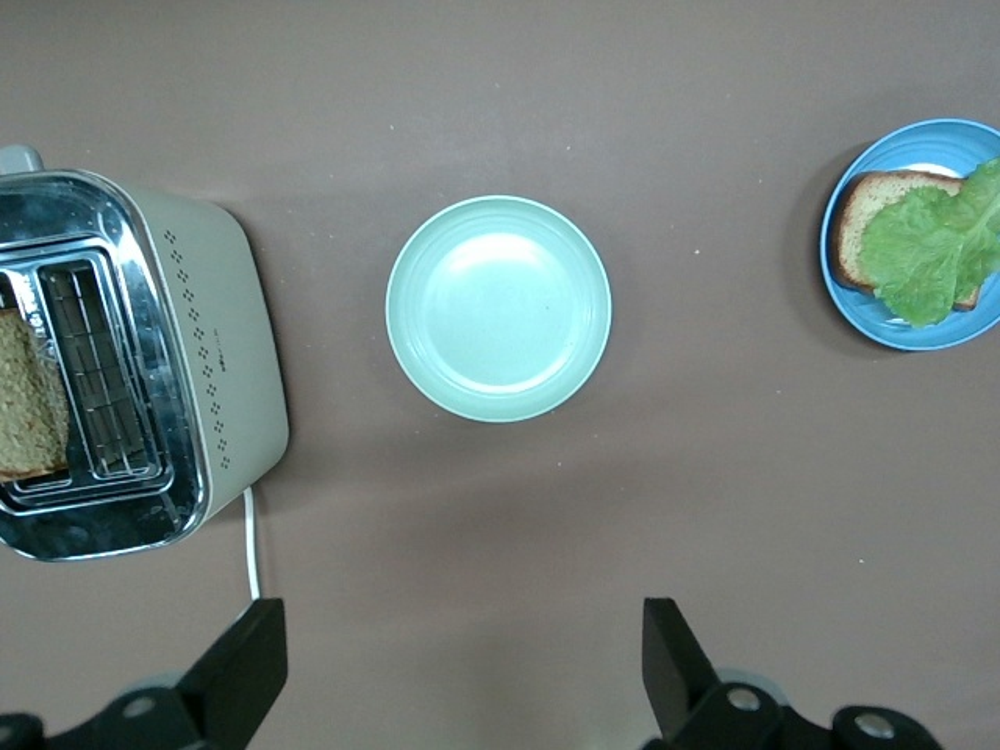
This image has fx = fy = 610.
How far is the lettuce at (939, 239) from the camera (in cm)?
54.3
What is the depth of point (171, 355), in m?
0.383
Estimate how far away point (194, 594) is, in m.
0.605
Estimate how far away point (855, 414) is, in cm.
58.0
